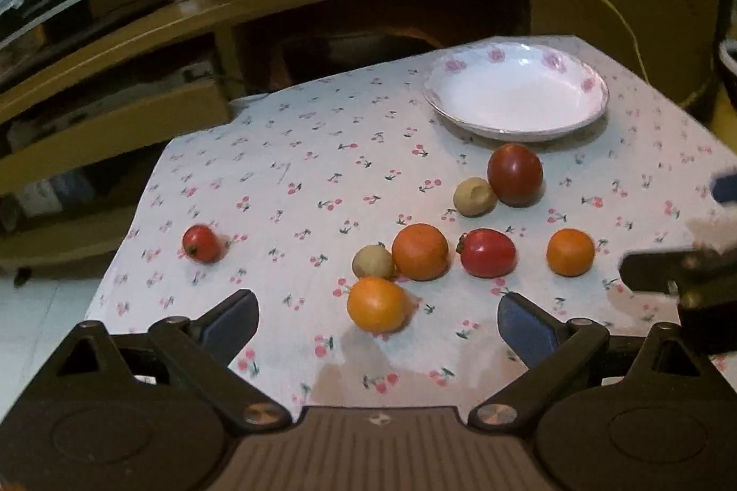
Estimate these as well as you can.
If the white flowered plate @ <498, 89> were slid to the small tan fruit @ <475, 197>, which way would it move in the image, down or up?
down
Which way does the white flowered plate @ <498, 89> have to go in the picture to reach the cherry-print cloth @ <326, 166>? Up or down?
down
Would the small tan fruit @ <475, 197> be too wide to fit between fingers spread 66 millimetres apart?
no
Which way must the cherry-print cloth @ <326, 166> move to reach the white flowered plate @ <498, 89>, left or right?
right
